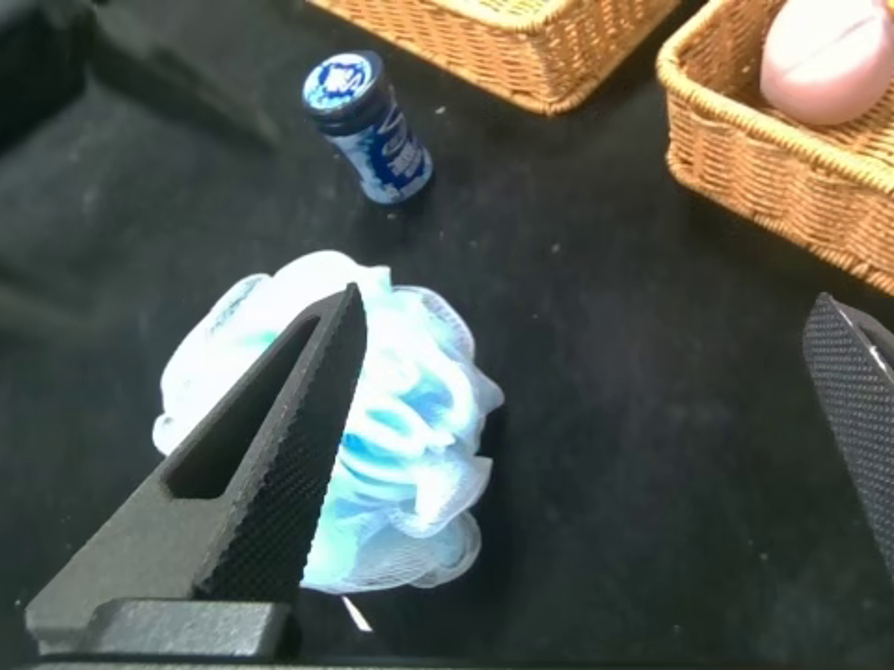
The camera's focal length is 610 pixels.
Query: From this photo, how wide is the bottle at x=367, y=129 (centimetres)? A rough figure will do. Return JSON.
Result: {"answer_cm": 4}
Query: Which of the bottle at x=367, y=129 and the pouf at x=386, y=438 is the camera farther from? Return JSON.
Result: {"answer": "bottle"}
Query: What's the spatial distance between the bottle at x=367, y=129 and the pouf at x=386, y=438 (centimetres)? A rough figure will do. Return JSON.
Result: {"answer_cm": 20}
